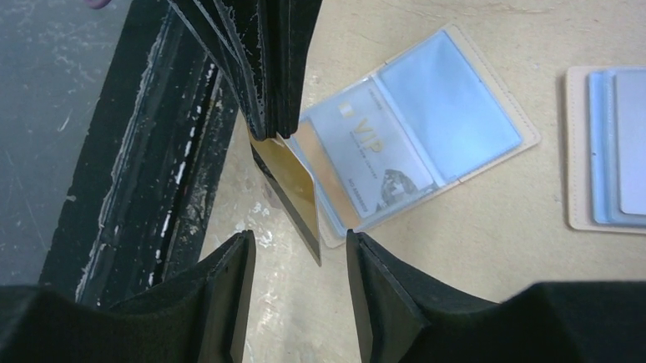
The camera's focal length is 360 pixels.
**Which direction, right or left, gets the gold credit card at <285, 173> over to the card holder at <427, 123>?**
right

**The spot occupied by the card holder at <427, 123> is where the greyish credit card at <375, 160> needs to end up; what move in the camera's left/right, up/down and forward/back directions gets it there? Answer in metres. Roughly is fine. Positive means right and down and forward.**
[0.04, -0.03, 0.00]

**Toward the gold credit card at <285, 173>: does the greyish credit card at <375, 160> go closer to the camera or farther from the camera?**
closer

